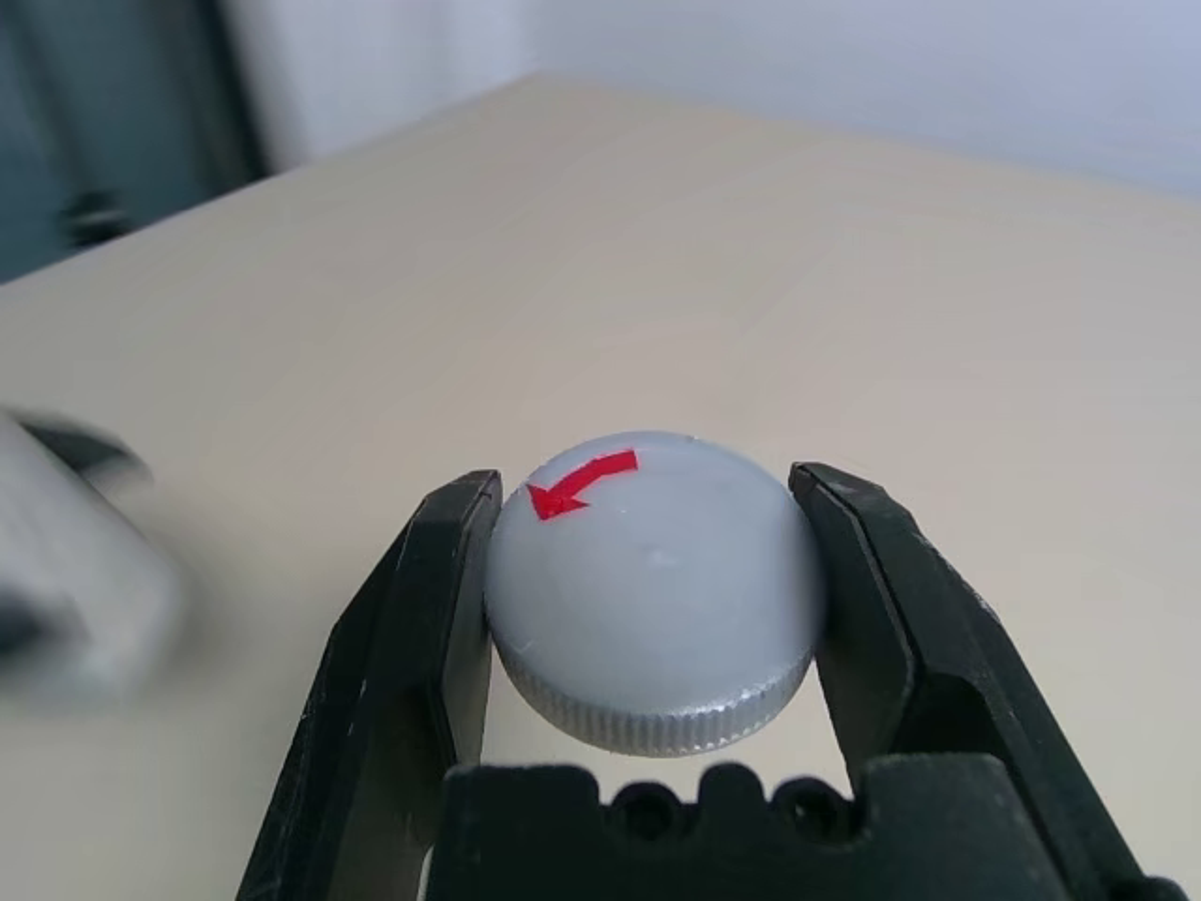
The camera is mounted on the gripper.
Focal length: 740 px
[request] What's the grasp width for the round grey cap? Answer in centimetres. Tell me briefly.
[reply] Maybe 4.8 cm.
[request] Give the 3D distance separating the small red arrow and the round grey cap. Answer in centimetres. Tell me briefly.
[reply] roughly 2.3 cm
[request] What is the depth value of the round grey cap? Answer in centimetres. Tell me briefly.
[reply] Around 10.1 cm.
